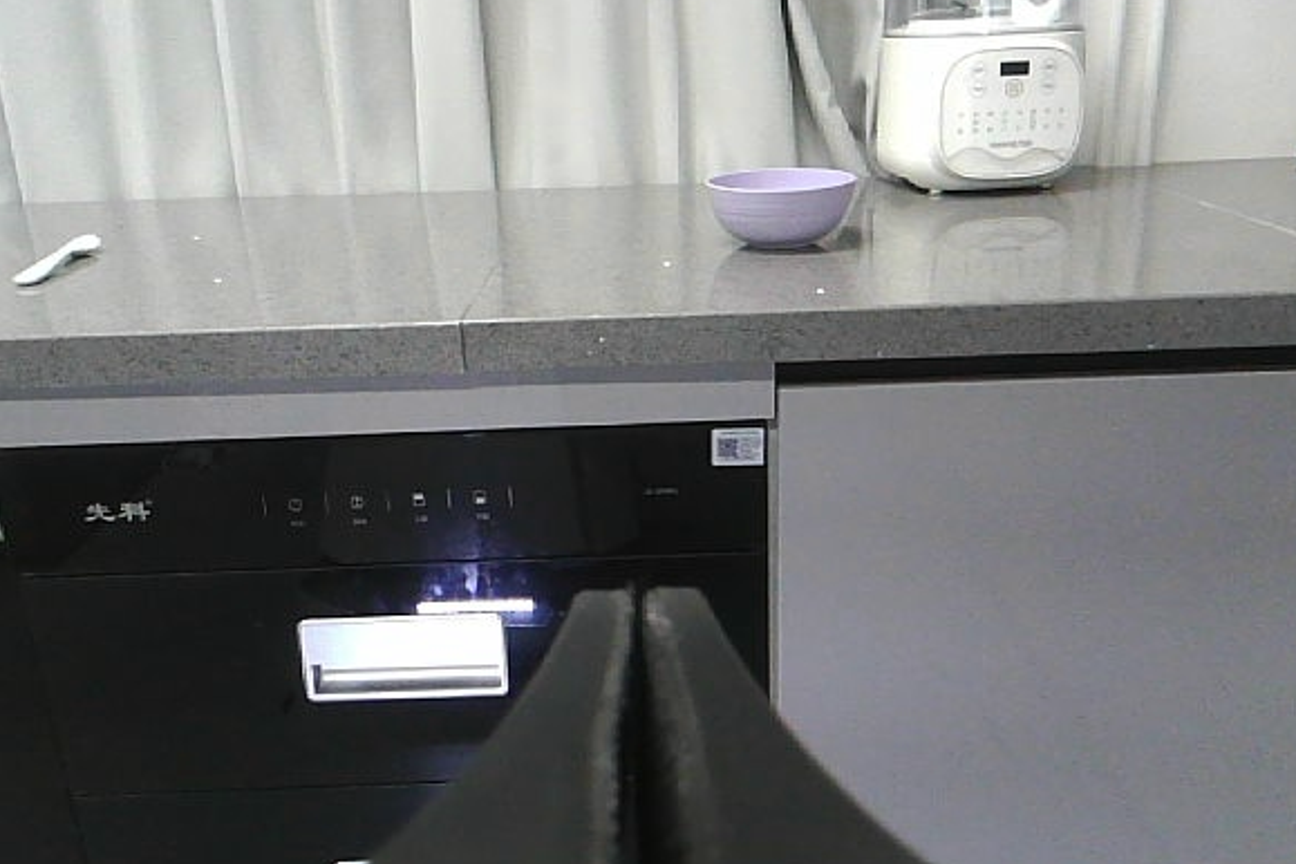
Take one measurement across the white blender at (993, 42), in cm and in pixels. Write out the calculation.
True span ~ 20.6 cm
Opposite edges: (883, 42), (1082, 42)
Span in pixels = 1082 - 883 = 199 px
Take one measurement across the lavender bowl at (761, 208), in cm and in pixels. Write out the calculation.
True span ~ 11.6 cm
Opposite edges: (712, 208), (847, 208)
Span in pixels = 847 - 712 = 135 px
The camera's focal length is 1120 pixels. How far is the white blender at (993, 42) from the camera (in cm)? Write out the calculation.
Distance = focal length * true span / span in pixels = 1120 * 20.6 / 199 = 115.9 cm
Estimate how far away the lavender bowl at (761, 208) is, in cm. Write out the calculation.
Distance = focal length * true span / span in pixels = 1120 * 11.6 / 135 = 96.2 cm
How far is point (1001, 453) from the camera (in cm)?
84.7
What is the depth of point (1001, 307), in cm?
79.6
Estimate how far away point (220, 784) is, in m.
0.96
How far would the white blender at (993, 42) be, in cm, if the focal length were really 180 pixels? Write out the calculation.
Distance = focal length * true span / span in pixels = 180 * 20.6 / 199 = 18.6 cm
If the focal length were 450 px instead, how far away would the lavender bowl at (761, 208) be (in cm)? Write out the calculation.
Distance = focal length * true span / span in pixels = 450 * 11.6 / 135 = 38.7 cm
